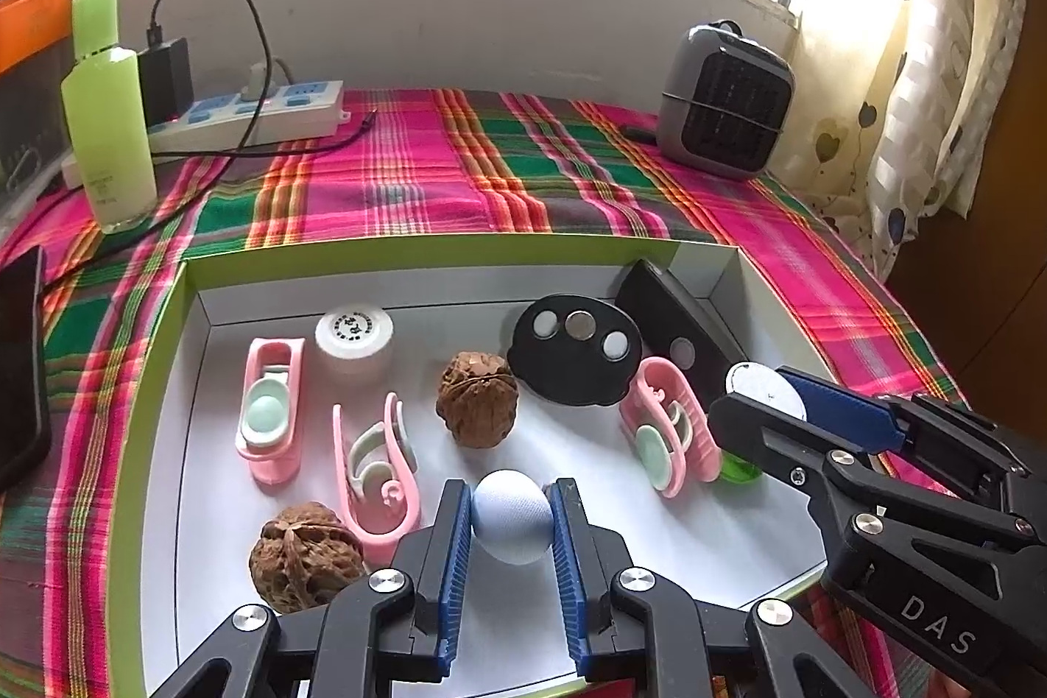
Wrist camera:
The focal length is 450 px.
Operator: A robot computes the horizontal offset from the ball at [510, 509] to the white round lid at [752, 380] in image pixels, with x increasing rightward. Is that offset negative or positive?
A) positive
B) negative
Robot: A
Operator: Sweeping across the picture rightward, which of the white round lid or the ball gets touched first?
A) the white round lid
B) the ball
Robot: B
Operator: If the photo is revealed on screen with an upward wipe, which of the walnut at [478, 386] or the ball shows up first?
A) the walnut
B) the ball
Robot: B
